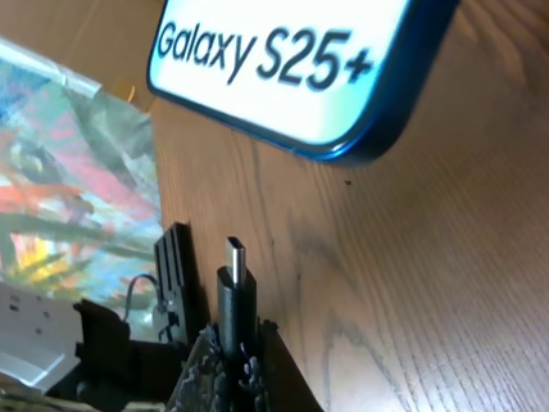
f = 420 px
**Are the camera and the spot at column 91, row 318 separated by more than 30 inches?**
nope

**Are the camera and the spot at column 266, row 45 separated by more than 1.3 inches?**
yep

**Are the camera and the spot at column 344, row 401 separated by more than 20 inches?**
nope

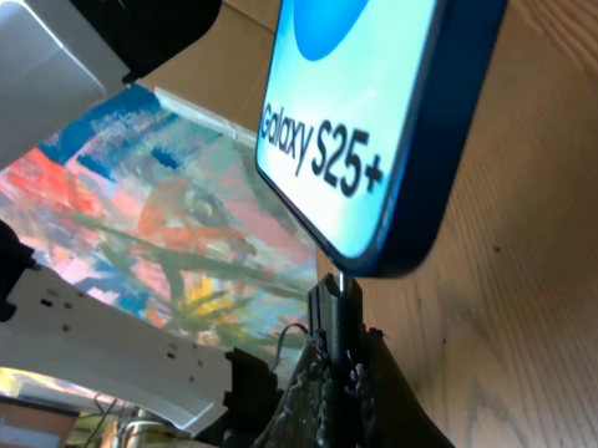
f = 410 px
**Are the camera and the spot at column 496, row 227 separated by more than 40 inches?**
nope

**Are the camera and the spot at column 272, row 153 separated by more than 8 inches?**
nope

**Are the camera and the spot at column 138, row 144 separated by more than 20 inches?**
yep

